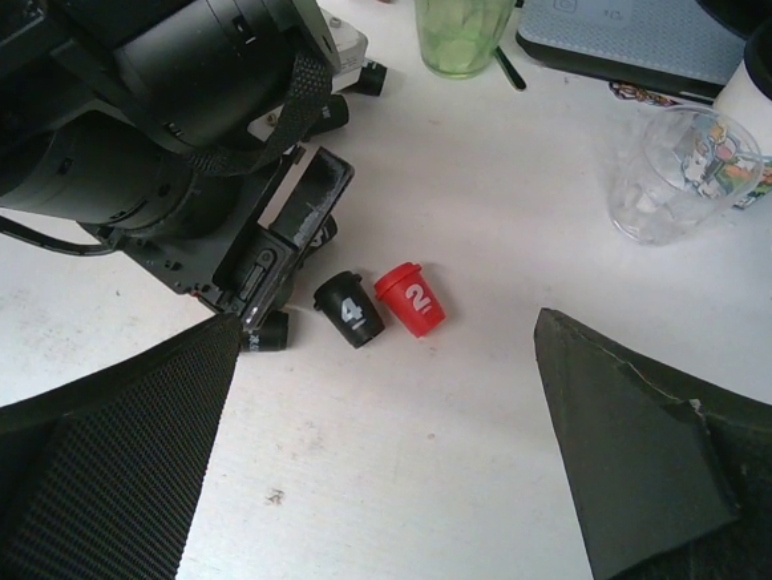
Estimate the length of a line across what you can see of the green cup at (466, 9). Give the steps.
Actual size ≈ 7.0 cm
Edge pixels: (416, 9), (512, 9)
Apparent size = 512 - 416 = 96 px
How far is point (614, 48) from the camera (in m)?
0.39
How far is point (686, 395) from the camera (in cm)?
8.4
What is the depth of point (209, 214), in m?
0.24
